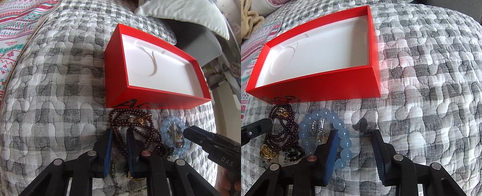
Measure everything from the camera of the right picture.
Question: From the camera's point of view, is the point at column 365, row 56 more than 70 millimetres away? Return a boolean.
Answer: True

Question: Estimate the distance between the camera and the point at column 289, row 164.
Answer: 132 millimetres.

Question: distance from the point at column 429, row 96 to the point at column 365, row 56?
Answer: 80 millimetres.

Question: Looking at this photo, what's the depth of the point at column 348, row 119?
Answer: 138 millimetres.

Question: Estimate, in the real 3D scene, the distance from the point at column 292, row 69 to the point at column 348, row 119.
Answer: 94 millimetres.

